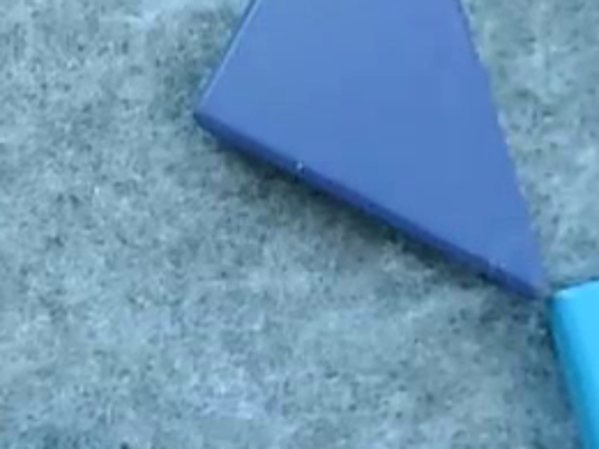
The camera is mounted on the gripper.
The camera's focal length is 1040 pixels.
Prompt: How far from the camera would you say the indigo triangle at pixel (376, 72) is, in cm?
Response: approximately 12.6 centimeters

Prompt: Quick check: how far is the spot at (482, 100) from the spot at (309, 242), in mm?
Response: approximately 27 millimeters

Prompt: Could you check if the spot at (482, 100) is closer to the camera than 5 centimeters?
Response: no

